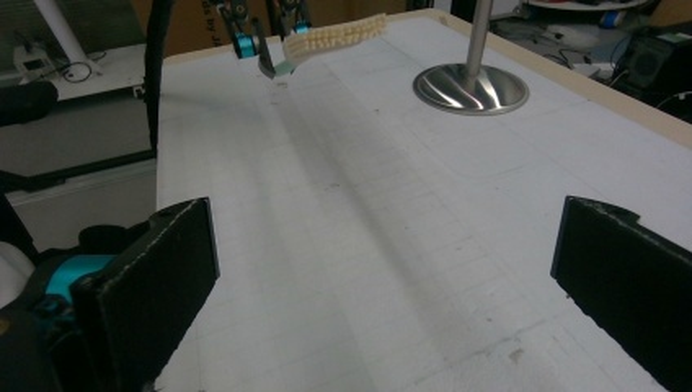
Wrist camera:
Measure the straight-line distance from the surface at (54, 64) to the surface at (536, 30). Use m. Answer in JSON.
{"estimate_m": 2.896}
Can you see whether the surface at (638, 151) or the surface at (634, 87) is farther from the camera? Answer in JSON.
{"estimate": "surface at (634, 87)"}
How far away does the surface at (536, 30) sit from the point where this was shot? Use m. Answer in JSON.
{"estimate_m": 2.271}
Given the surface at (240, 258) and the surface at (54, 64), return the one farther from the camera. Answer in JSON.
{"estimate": "surface at (54, 64)"}
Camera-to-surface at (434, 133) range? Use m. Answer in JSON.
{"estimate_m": 0.395}
